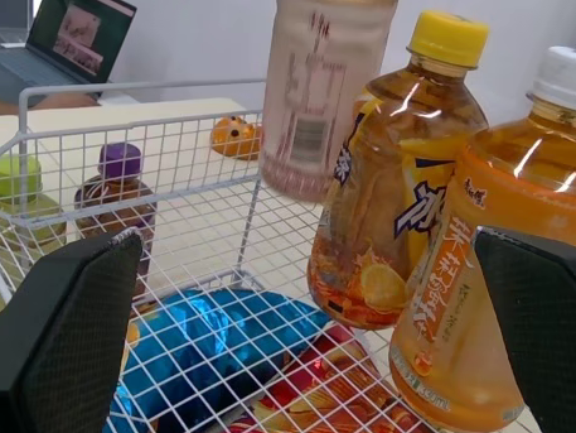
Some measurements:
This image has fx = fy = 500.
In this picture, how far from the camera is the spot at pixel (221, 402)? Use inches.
11.6 in
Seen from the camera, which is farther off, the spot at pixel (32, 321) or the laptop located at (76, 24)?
the laptop located at (76, 24)
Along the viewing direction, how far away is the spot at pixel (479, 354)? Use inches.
7.6 in
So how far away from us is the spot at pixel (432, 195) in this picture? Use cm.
22.0 cm
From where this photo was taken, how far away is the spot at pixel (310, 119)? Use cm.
25.2 cm
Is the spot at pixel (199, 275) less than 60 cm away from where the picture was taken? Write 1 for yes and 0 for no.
1
